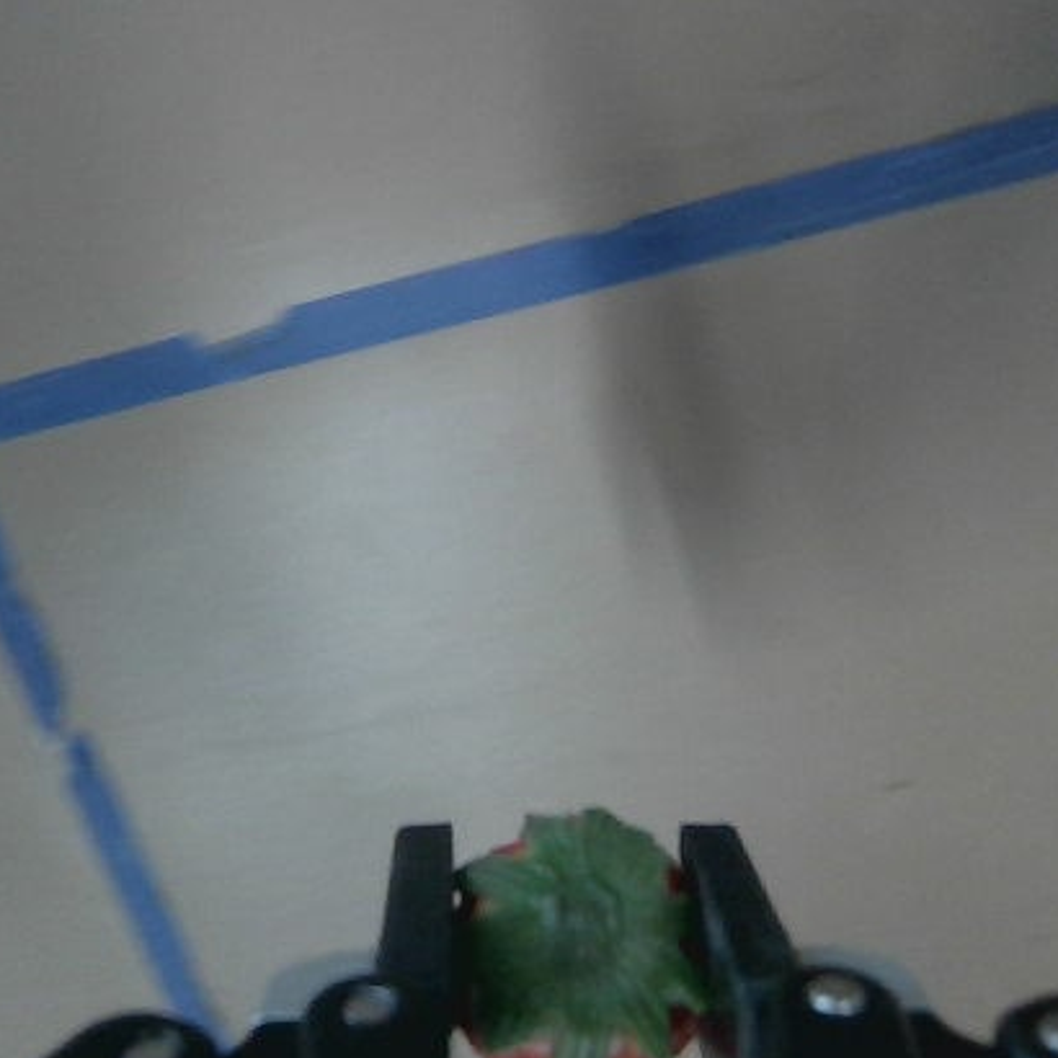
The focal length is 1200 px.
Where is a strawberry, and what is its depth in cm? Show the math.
Position in the image: (584, 984)
Edges: (466, 950), (683, 945)
Size in pixels = √((683 - 466)² + (950 - 945)²) = 217 px
Physical size ≈ 2.4 cm
Distance = focal length · physical size / size in pixels = 1200 · 2.4 / 217 = 13.3 cm
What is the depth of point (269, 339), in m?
0.202
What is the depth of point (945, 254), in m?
0.188
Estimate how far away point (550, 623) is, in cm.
21.5
